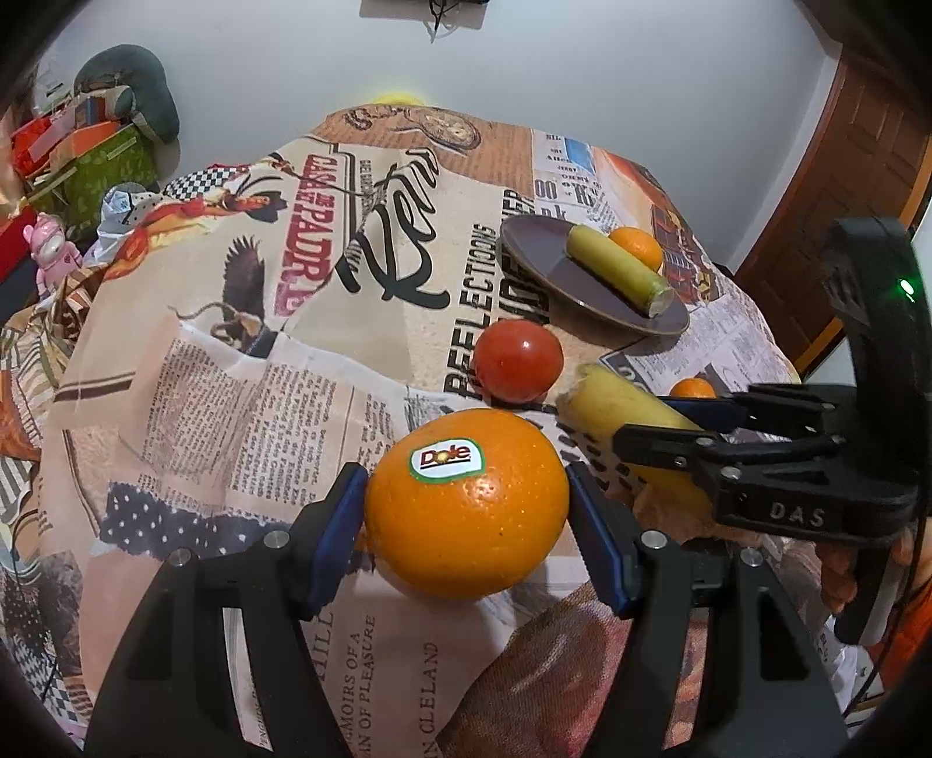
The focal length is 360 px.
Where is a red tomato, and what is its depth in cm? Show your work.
Location: (516, 359)
Edges: (477, 341), (555, 380)
Size in the image = sqrt((555 - 477)^2 + (380 - 341)^2) = 87 px
Actual size ≈ 4.7 cm
Distance from the camera = focal length * actual size / size in the image = 360 * 4.7 / 87 = 19.4 cm
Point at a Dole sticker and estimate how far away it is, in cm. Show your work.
Location: (441, 462)
Edges: (410, 469), (481, 451)
Size in the image = sqrt((481 - 410)^2 + (469 - 451)^2) = 73 px
Actual size ≈ 2.0 cm
Distance from the camera = focal length * actual size / size in the image = 360 * 2.0 / 73 = 9.9 cm
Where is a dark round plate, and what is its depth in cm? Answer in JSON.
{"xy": [535, 241], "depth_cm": 32.0}
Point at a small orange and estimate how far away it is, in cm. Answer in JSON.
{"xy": [467, 504], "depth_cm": 8.5}
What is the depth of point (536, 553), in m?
0.089
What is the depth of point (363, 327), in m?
0.211
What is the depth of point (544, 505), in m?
0.091
